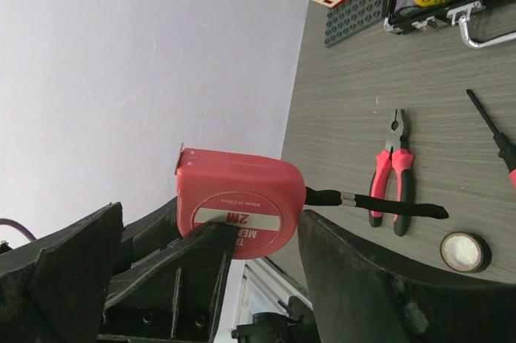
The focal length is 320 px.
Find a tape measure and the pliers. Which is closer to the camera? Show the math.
Tape measure: at (240, 189), depth ≈ 13.9 cm
Pliers: at (395, 159), depth ≈ 40.0 cm
Compare the depths: 13.9 < 40.0
Closer to the camera: tape measure
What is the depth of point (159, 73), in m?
0.66
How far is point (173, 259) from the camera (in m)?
0.16
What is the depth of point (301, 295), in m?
0.58
